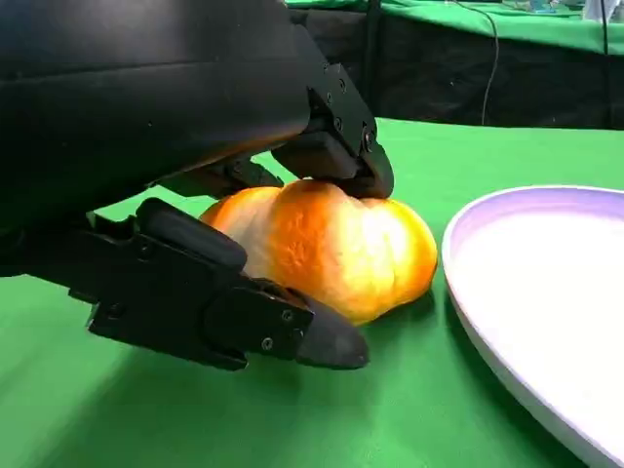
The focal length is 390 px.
Input: What depth would a depth sensor at the camera report for the bread near x=327, y=250, in cm?
Output: 12.8
Input: How far back from the lens is the spot at x=469, y=117, in cm?
Output: 75.9
Input: Depth-wise, which is further back, the spot at x=565, y=144 or the spot at x=372, y=20?
Output: spot at x=372, y=20
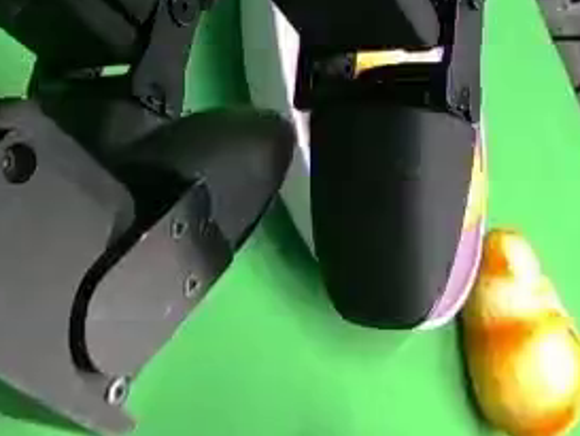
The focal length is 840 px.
Input: What depth would a depth sensor at the camera report for the spot at x=570, y=98, in cm?
Output: 73.1
Input: How far back from the lens is the loose bread near x=525, y=347, in cm?
Output: 39.2
Input: Depth-wise, which is further back, the spot at x=306, y=288 or the spot at x=491, y=154?
Output: spot at x=491, y=154
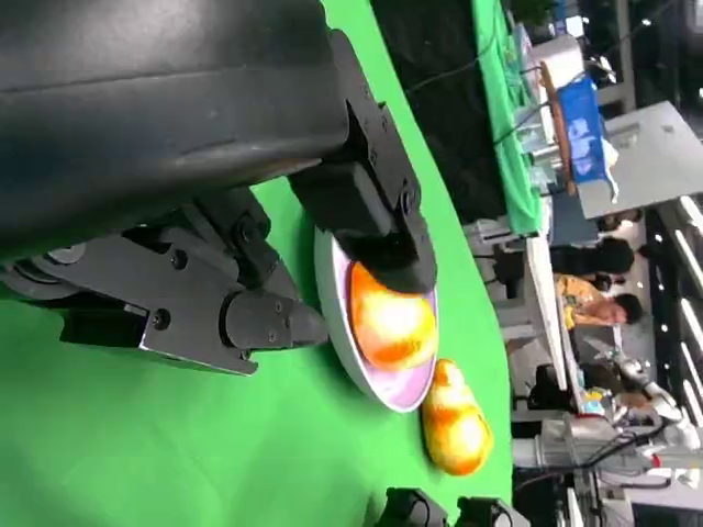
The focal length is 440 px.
Input: What depth would a depth sensor at the camera report for the spot at x=66, y=350, in cm?
Output: 13.9
Input: How far back from the lens is the bun near x=456, y=422, in cm?
Output: 38.0
Input: Depth-wise, which is further back, the plate near x=354, y=372 or the spot at x=651, y=345?
Output: spot at x=651, y=345
